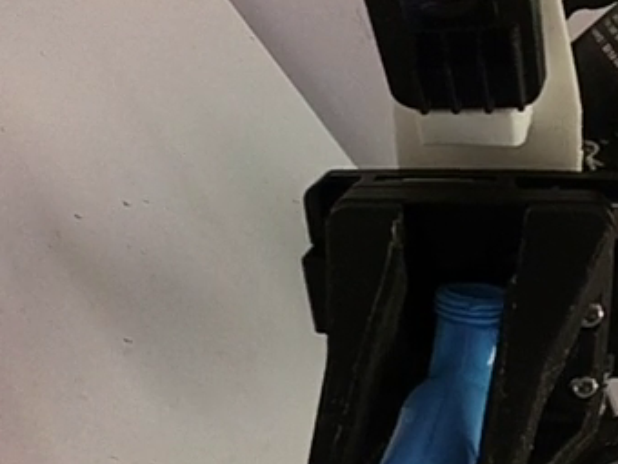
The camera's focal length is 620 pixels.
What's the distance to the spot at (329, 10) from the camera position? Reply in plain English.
The spot at (329, 10) sits about 742 mm away.
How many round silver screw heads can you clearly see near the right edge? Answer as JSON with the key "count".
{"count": 2}
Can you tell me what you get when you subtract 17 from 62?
Subtracting 17 from 62 gives 45.
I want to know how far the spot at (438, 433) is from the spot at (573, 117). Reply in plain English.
Just about 88 mm.
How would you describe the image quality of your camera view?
The picture is somewhat soft and grainy, with dim lighting and deep shadows in the dark areas.
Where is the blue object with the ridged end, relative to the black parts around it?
Between the black parts
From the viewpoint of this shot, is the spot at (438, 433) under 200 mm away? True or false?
True
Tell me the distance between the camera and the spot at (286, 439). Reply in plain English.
About 429 mm.
